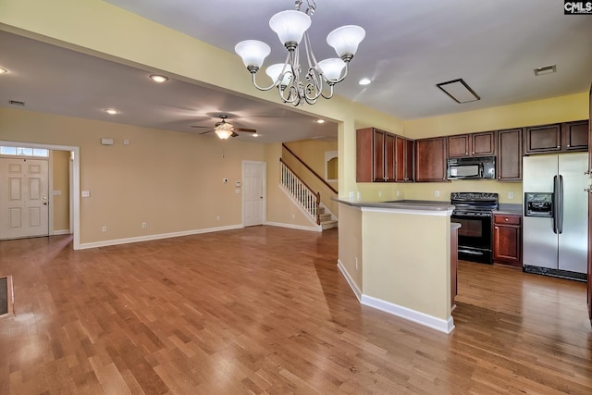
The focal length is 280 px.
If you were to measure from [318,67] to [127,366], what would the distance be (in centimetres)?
261

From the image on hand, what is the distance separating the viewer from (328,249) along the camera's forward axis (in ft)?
18.5

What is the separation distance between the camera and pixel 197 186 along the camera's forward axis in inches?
295

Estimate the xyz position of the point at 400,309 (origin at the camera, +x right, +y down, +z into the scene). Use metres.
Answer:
(1.03, 1.10, 2.72)

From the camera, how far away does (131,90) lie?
396 centimetres

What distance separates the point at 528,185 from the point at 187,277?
5.07 meters

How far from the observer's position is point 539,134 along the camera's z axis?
14.0 ft

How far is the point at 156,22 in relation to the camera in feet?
7.61

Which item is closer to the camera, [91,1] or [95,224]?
[91,1]

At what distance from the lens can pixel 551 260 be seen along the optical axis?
3846 millimetres

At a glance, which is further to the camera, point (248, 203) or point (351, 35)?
point (248, 203)

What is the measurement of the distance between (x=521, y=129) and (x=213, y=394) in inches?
215

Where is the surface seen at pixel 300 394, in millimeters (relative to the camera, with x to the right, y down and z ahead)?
(26, 1214, 1708)

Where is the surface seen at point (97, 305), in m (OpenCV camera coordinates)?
(-2.14, 1.17, 2.99)

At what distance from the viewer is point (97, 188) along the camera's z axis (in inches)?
232

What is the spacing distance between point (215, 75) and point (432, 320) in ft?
10.1

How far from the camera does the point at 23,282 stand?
370 cm

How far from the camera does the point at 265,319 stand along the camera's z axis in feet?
8.80

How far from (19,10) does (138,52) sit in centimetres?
68

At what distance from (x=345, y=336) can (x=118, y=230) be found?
583 cm

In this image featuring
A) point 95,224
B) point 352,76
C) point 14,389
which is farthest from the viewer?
point 95,224

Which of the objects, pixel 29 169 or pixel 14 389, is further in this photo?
pixel 29 169

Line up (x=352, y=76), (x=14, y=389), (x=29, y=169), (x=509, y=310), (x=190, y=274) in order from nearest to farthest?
(x=14, y=389) < (x=509, y=310) < (x=352, y=76) < (x=190, y=274) < (x=29, y=169)
